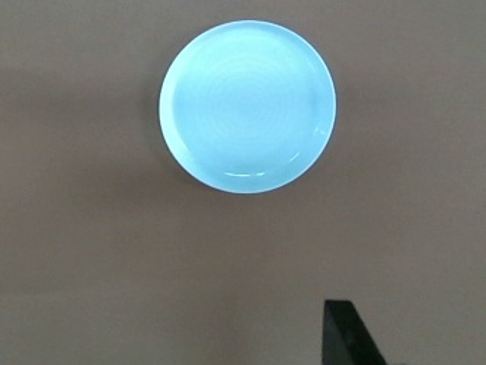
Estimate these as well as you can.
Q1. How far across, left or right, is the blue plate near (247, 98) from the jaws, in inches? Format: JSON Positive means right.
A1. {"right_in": 2.5}

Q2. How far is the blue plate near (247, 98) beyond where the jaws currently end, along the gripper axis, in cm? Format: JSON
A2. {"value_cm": 43.3}

